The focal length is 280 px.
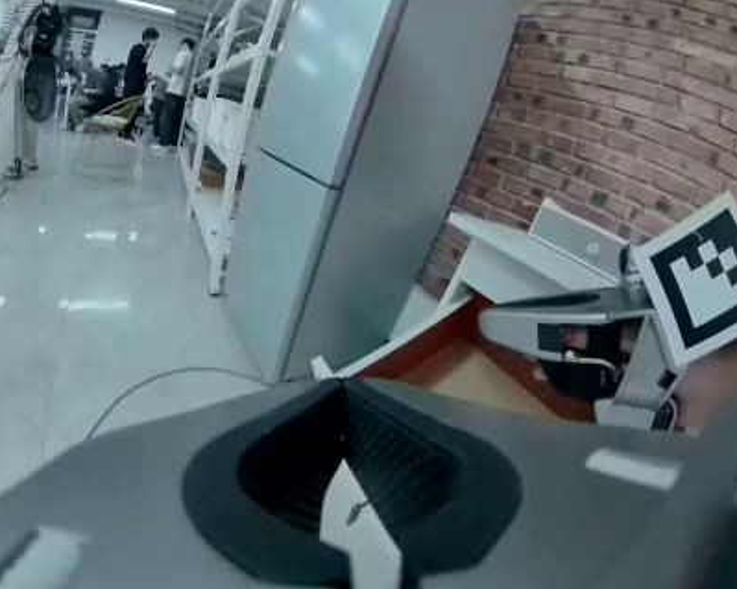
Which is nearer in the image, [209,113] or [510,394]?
[510,394]

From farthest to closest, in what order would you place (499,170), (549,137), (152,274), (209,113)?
(209,113) > (152,274) > (499,170) > (549,137)

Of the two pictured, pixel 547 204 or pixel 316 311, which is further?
pixel 316 311

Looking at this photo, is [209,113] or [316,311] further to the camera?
[209,113]

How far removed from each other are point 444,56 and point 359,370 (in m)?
0.735

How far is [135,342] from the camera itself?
0.780 metres

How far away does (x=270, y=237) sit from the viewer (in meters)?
0.753

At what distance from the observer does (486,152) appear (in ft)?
2.839

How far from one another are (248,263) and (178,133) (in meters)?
3.833

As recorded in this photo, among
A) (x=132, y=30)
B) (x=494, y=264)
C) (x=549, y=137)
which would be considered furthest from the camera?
(x=132, y=30)

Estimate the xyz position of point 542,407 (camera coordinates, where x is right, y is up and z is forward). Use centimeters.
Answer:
(28.9, -19.5, 42.9)

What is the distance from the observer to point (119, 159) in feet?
6.890

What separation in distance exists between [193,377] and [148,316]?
0.339m

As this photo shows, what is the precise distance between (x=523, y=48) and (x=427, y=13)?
20.96 inches

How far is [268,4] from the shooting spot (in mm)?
988

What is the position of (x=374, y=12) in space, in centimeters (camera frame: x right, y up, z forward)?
(2.5, 56.5, 39.0)

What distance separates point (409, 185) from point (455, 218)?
414mm

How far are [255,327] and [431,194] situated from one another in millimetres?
716

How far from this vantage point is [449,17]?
0.469 m

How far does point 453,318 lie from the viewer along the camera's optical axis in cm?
45.4

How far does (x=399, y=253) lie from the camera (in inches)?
35.03

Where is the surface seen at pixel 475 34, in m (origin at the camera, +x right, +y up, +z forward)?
(0.320, 0.703, 0.548)

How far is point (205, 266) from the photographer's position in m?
1.283
